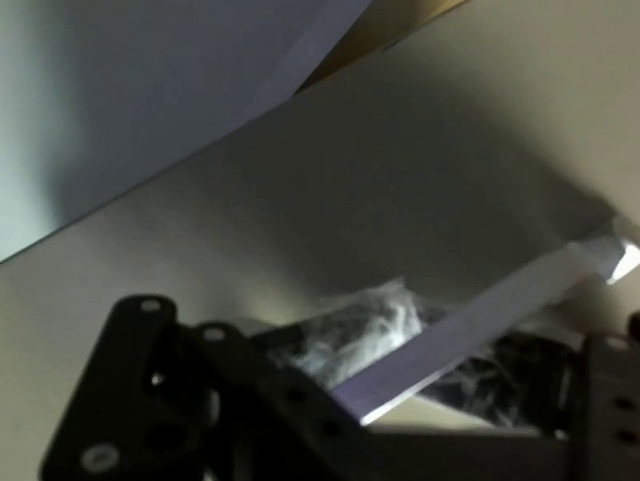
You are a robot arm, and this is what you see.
Report the depth value at the surface at <631, 444>.
a) 9.0 centimeters
b) 13.6 centimeters
Answer:
a
What's the spatial distance between the surface at <631, 444> and the surface at <83, 450>?
a) 24.6 centimeters
b) 8.0 centimeters
c) 43.3 centimeters
d) 14.0 centimeters
Answer:
b
Identify whichever of the surface at <83, 450> and the surface at <34, 196> lies farther from the camera.
a) the surface at <34, 196>
b) the surface at <83, 450>
Answer:
a
